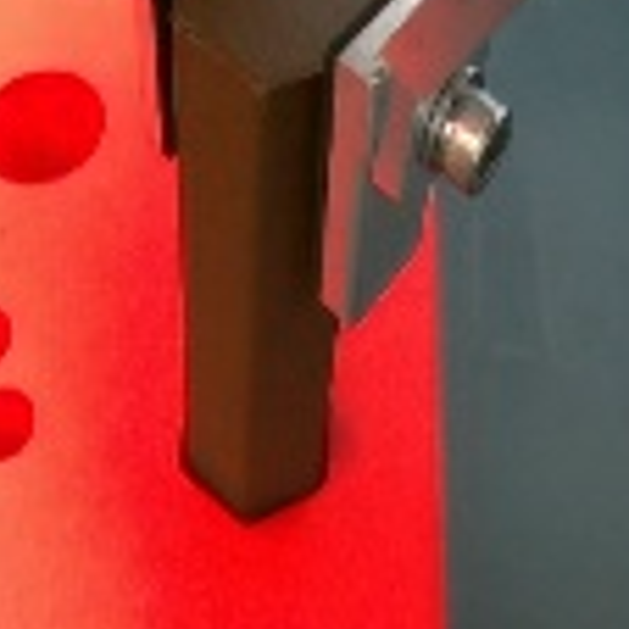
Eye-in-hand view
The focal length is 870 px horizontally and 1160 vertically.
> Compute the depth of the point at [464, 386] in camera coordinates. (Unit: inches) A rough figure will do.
11 inches
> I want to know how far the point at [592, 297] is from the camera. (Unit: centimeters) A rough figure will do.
29 centimeters
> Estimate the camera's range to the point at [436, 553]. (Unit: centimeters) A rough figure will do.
19 centimeters
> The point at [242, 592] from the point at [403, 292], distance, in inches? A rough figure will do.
3 inches
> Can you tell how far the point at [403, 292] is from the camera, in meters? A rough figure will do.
0.22 meters
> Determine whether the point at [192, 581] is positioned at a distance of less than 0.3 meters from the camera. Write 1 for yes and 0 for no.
1
